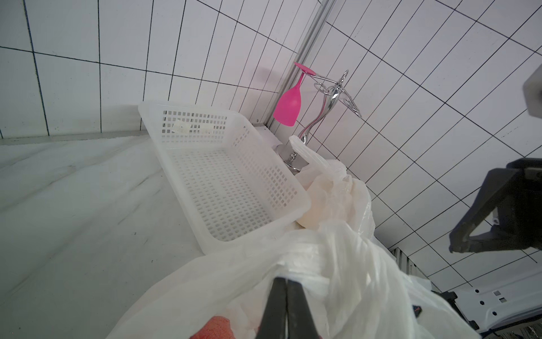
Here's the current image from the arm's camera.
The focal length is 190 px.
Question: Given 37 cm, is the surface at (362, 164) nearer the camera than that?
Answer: No.

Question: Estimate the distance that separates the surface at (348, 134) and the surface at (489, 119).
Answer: 36.2 cm.

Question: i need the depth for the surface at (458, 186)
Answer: 56.1 cm.

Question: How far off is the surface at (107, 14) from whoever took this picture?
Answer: 32.0 cm.

